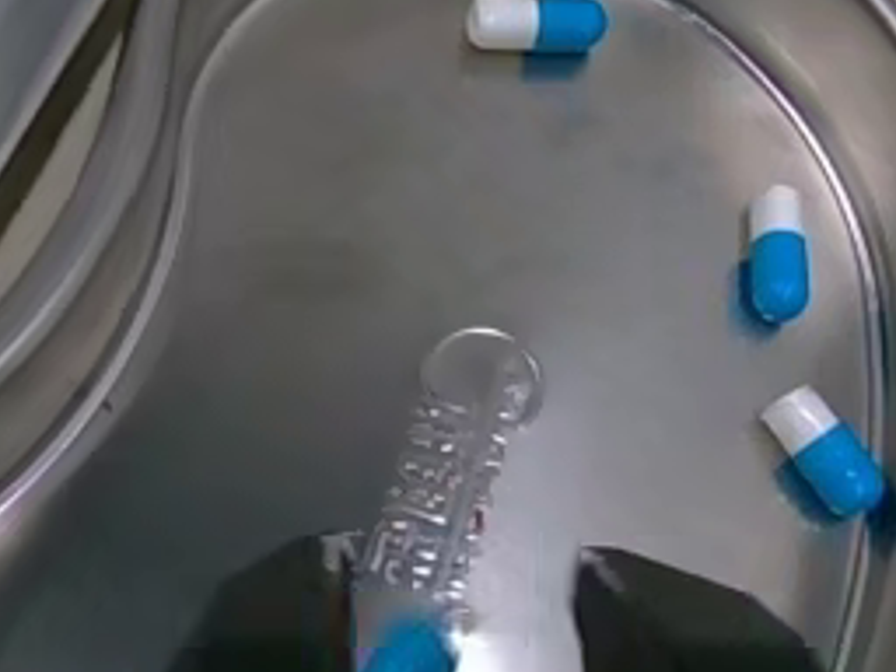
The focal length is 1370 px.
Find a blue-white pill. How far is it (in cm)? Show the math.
Pixel: (820, 442)
Opposite edges: (783, 395), (869, 510)
Size in the image = √((869 − 783)² + (510 − 395)²) = 144 px
Real size ≈ 1.8 cm
Distance from the camera = focal length × real size ÷ size in the image = 1370 × 1.8 ÷ 144 = 17.1 cm
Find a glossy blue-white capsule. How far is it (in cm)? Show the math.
Pixel: (502, 22)
Opposite edges: (467, 24), (607, 24)
Size in the image = 607 − 467 = 140 px
Real size ≈ 2.0 cm
Distance from the camera = focal length × real size ÷ size in the image = 1370 × 2.0 ÷ 140 = 19.6 cm
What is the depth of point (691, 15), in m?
0.19
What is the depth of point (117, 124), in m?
0.16
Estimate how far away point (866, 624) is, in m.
0.16
